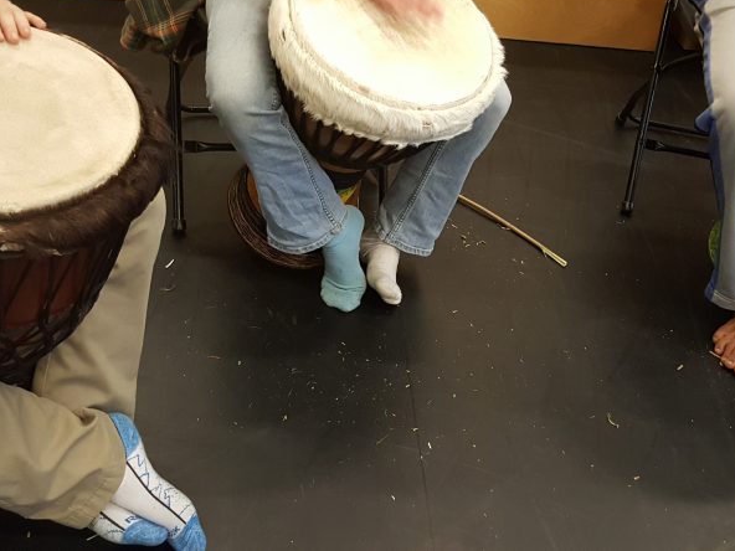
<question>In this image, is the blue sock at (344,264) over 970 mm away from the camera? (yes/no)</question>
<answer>Yes.</answer>
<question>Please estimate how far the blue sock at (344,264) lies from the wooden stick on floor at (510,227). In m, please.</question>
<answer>0.372 m.</answer>
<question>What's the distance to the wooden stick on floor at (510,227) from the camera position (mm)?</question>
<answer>2021 mm.</answer>
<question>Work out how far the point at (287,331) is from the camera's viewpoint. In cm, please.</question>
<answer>174.9 cm.</answer>
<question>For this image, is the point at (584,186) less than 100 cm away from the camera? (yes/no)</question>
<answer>No.</answer>
